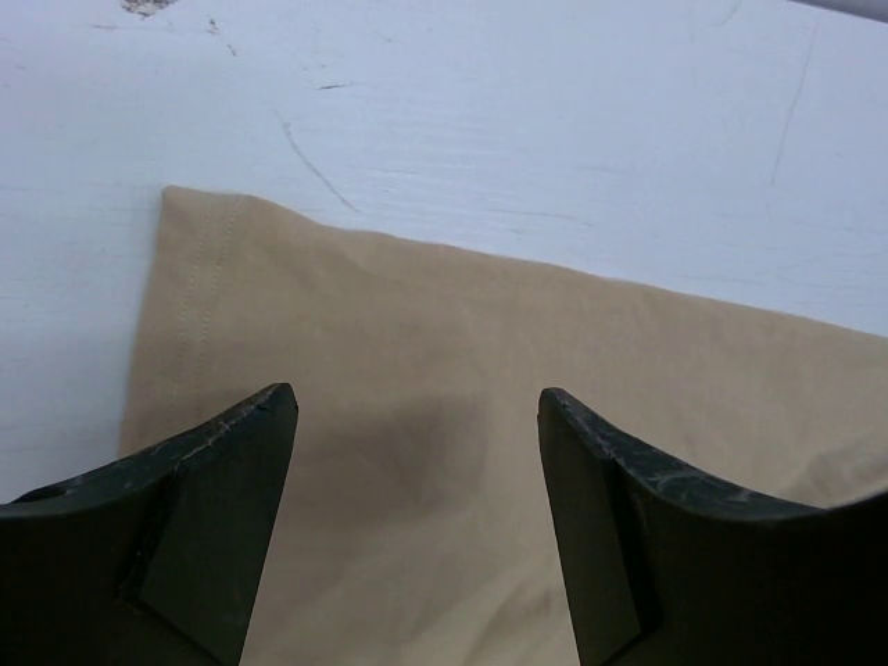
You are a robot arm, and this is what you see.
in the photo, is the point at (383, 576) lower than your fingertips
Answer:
Yes.
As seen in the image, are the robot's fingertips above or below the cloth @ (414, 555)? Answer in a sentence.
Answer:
The robot's fingertips appear above the cloth @ (414, 555) in the image.
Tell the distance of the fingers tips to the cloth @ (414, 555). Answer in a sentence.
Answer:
From the end effector fingertips to the cloth @ (414, 555) it is 0.067 m.
